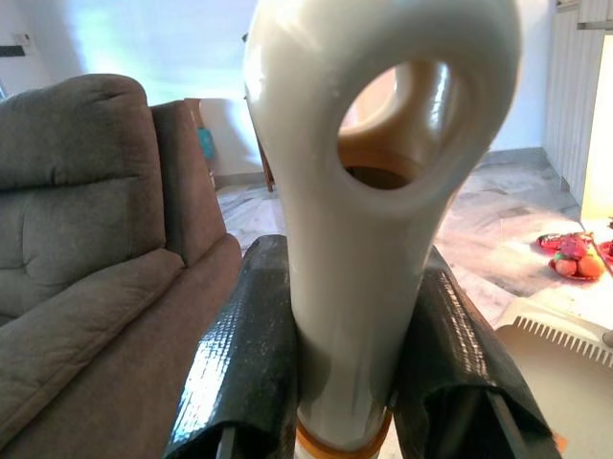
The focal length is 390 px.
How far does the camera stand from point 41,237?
840mm

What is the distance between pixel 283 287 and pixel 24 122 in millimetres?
966

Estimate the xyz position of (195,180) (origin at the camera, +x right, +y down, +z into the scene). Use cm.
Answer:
(-27.2, -10.8, 93.2)

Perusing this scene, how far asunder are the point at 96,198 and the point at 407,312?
0.866 metres

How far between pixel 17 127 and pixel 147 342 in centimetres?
52.2

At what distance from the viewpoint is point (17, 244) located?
879 mm

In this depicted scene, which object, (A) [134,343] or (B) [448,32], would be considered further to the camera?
(A) [134,343]

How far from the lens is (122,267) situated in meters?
0.793

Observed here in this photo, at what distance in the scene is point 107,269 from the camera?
79.4cm

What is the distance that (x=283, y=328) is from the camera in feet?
0.204

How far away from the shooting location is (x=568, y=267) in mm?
1279

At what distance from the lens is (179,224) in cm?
89.6

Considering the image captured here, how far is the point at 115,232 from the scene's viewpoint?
2.623 ft

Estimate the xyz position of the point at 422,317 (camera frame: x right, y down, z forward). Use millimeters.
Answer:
(19, 15, 65)

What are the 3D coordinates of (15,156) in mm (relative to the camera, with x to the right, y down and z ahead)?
(-625, -147, 831)

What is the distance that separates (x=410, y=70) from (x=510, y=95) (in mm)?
21

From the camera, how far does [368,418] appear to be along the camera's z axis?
0.248 feet

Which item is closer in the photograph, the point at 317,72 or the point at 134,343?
the point at 317,72

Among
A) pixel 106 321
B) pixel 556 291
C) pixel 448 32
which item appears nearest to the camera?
pixel 448 32

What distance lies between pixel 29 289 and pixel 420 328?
1.040 m

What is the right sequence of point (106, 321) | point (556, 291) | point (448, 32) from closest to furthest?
1. point (448, 32)
2. point (106, 321)
3. point (556, 291)

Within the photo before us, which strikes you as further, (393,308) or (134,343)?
(134,343)

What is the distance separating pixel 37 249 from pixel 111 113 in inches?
13.51
